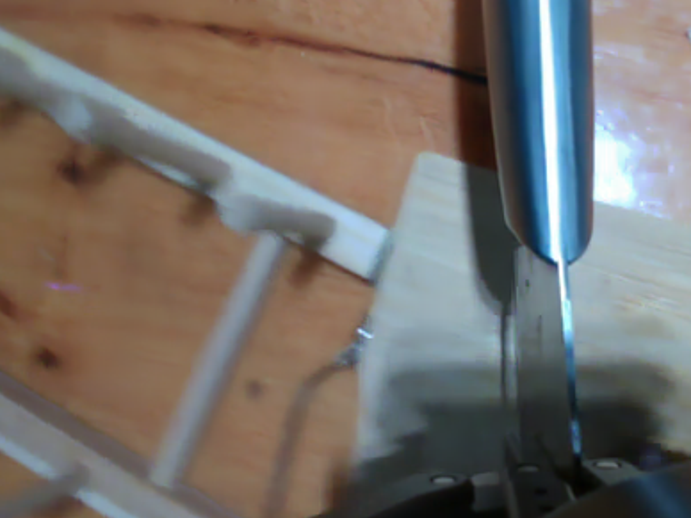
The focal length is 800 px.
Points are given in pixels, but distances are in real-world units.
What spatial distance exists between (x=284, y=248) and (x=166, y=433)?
85 mm

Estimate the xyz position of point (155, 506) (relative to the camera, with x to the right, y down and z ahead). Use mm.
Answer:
(-68, 90, 297)

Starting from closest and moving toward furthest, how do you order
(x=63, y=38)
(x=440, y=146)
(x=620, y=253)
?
(x=620, y=253), (x=440, y=146), (x=63, y=38)

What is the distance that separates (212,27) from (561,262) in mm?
193

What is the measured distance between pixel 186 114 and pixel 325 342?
10.2cm

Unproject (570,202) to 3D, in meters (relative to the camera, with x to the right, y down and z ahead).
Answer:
(0.049, -0.012, 0.172)

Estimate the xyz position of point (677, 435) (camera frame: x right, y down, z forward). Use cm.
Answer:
(11.1, 5.9, 26.4)

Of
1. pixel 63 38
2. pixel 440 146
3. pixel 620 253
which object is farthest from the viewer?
pixel 63 38

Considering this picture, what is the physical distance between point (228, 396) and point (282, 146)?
3.83 inches

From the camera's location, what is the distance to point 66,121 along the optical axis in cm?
20.0

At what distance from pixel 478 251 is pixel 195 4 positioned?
14.5cm

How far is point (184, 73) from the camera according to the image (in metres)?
0.32

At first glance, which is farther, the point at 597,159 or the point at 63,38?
the point at 63,38

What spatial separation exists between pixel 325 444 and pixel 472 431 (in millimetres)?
60

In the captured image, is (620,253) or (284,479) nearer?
(620,253)

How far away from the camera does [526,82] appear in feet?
0.56

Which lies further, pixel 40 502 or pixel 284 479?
pixel 284 479

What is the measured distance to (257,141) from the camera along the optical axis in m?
0.31

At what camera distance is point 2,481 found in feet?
1.08

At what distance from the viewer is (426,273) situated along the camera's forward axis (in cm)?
27.9

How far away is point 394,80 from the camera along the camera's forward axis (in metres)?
0.30

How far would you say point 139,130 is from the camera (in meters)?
0.22

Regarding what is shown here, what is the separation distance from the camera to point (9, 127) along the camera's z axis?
32.8cm
